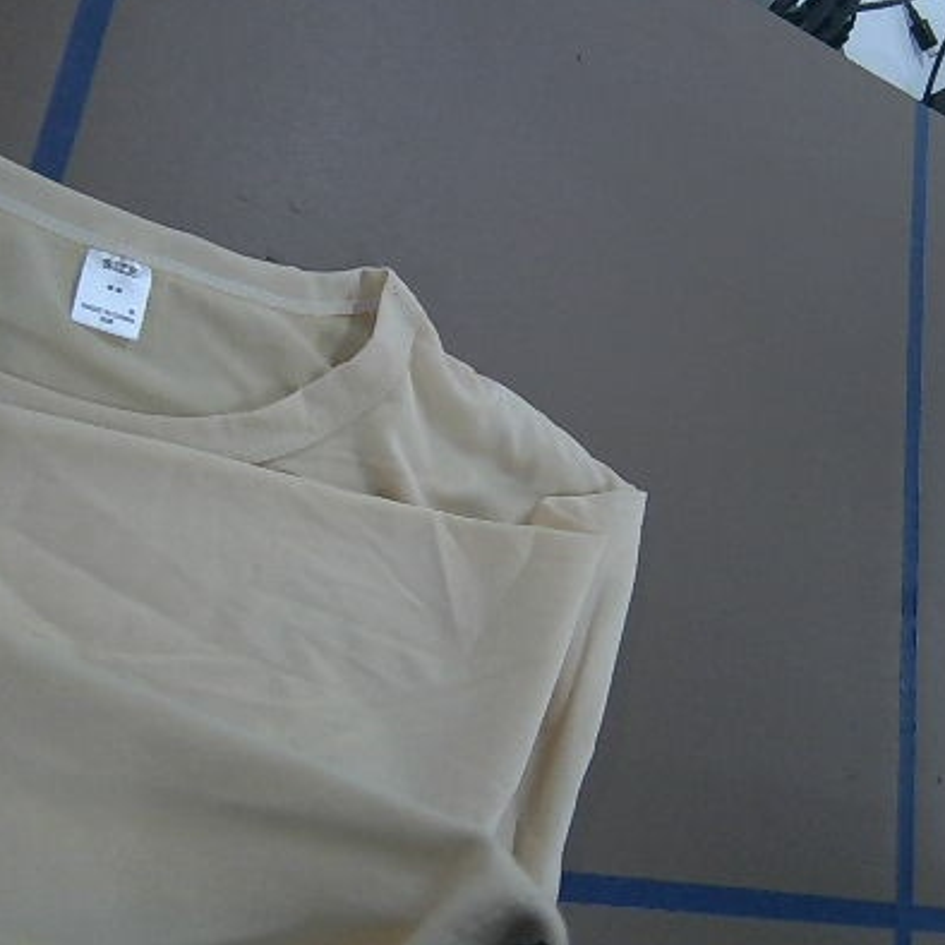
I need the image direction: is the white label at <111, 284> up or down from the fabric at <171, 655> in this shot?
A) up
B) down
A

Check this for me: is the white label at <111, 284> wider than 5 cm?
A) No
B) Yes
A

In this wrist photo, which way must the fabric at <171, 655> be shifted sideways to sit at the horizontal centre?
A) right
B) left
A

